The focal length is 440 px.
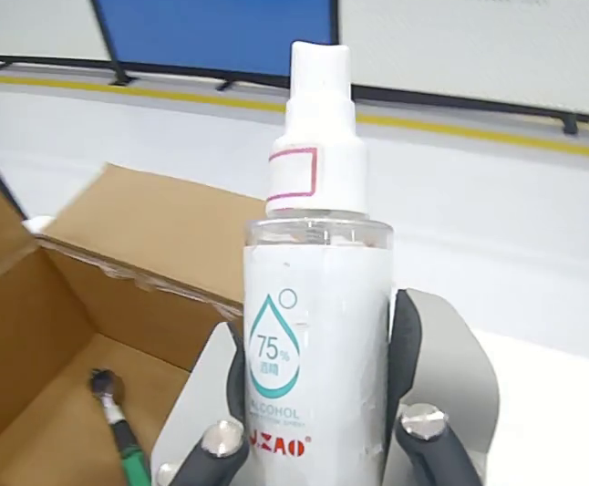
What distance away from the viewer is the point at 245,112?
2445 millimetres

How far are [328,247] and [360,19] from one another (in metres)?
2.473

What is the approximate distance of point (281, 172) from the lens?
0.114 m

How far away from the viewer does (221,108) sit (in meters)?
2.496

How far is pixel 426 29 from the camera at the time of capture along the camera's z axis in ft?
7.124

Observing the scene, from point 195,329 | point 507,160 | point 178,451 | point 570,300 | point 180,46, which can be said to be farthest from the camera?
point 180,46

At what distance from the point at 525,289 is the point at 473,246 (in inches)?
9.73

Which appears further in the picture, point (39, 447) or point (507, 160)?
point (507, 160)

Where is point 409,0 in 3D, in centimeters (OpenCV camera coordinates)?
(54.1, -114.0, 212.9)

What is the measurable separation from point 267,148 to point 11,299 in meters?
1.751

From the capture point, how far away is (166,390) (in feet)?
1.661

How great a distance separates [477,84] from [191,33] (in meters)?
1.588

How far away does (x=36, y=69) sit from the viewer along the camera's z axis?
3156 millimetres

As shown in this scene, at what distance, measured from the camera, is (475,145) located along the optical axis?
6.804ft

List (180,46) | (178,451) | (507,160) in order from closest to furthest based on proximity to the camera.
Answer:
(178,451), (507,160), (180,46)

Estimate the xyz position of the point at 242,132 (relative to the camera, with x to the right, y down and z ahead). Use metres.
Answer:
(-0.251, -0.537, 2.276)

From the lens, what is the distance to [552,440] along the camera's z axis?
39.6cm

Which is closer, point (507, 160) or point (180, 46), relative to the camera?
point (507, 160)

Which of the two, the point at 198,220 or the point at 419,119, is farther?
the point at 419,119

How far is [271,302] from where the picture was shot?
0.342ft

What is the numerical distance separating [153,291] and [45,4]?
3.137 metres

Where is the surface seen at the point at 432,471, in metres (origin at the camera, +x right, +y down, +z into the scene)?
(0.023, 0.039, 0.070)

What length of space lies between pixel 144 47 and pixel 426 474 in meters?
3.098
